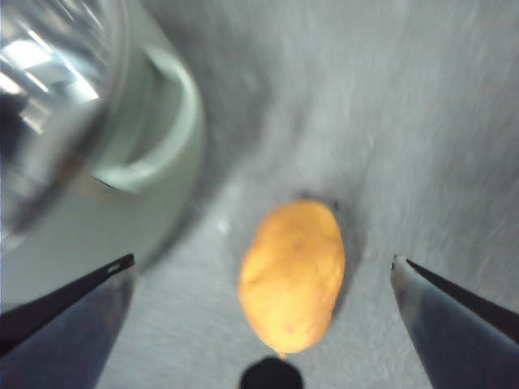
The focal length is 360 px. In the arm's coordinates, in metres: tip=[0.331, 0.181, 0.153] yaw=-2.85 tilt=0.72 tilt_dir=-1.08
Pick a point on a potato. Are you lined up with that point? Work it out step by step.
Potato: pixel (294, 261)
Where the gripper would land if lowered straight down: (290, 285)
Gap right in the picture ~ 0.002 m
Gap up in the picture ~ 0.015 m
Picture right, in the arm's axes = (cos(yaw), sin(yaw)) = (cos(-2.85), sin(-2.85)) = (-0.958, -0.287)
Picture up, in the arm's axes = (-sin(yaw), cos(yaw)) = (0.287, -0.958)
Move = gap right * picture right + gap up * picture up = 0.002 * (-0.958, -0.287) + 0.015 * (0.287, -0.958) = (0.002, -0.015) m
New position = tip + move = (0.331, 0.181) + (0.002, -0.015) = (0.333, 0.166) m
Distance to move = sqrt(0.002**2 + (-0.015)**2) = 0.015 m
Lined up (within 0.02 m)? 0.015 < 0.02, so yes
